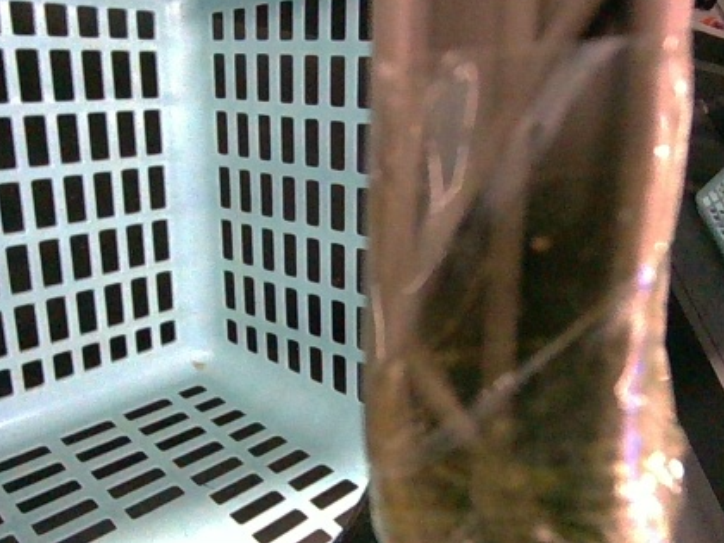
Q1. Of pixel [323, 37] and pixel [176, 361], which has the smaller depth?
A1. Pixel [323, 37].

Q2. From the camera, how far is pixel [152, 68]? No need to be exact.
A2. Approx. 313 mm.

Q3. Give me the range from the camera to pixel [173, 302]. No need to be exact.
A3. Approx. 348 mm.

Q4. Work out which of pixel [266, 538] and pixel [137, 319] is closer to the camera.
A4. Pixel [266, 538].

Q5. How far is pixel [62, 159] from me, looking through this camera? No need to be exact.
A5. Approx. 297 mm.

